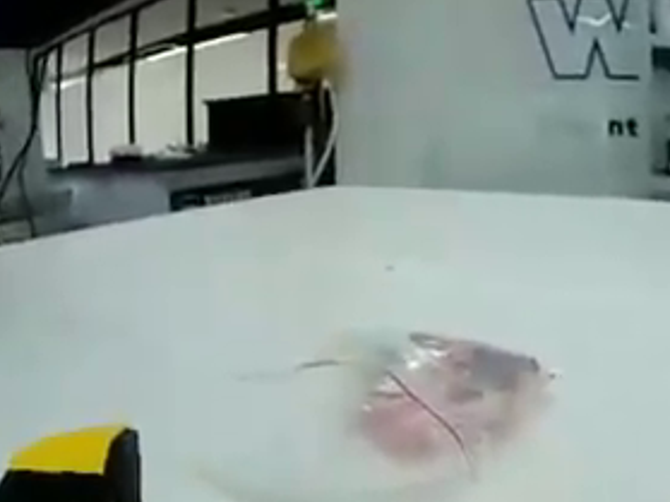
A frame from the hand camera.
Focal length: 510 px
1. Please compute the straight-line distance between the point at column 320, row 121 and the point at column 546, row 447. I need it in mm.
~2602 millimeters.
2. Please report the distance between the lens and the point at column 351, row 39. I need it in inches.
~106.8 inches.
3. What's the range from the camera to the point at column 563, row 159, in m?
~2.349 meters.
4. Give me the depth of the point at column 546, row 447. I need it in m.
~0.175 meters.
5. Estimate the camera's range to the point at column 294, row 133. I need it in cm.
~283.6 centimeters.
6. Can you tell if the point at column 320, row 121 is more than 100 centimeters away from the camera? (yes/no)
Yes.
